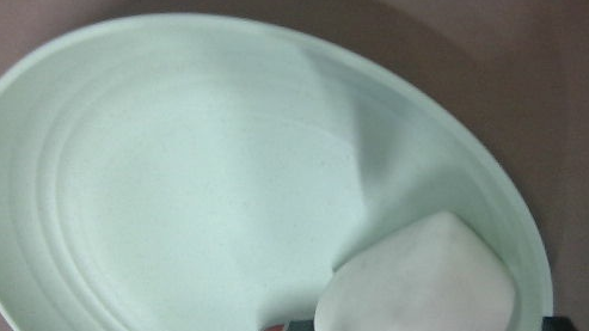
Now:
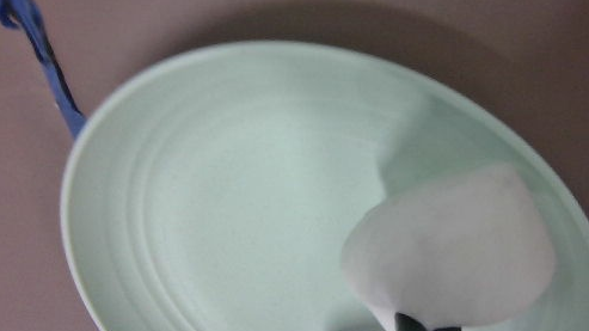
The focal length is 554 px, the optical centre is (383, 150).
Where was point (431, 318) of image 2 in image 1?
moved
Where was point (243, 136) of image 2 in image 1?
[161, 118]
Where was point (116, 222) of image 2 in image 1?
[27, 214]
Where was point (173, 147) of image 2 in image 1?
[85, 131]
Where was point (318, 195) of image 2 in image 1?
[246, 180]
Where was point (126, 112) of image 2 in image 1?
[25, 93]
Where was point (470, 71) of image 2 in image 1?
[400, 44]
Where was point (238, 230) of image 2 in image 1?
[163, 219]
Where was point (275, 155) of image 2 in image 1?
[197, 138]
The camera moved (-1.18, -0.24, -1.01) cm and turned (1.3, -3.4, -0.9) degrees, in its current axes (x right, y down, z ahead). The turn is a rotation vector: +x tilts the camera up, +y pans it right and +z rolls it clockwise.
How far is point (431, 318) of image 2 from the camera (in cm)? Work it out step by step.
In image 1: it moved, so can't triangulate
Depth by eye ≈ 14.8 cm
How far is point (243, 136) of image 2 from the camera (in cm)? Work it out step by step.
In image 1: (161, 118)
Lens distortion: small
Without the rotation = (161, 118) rotated by (-1.3, 3.4, 0.9) degrees = (199, 128)
Parallax in x = 199 - 243 = -44 px
Pixels from centre = 199 - 383 = -184 px
Depth = (focal length * move right - pixels from centre * move ahead) / parallax = (554 * (-1.18) - (-184) * (-1.01)) / (-44) = (-653.72 - 185.84) / (-44) = -839.56 / (-44) = 19.1 cm
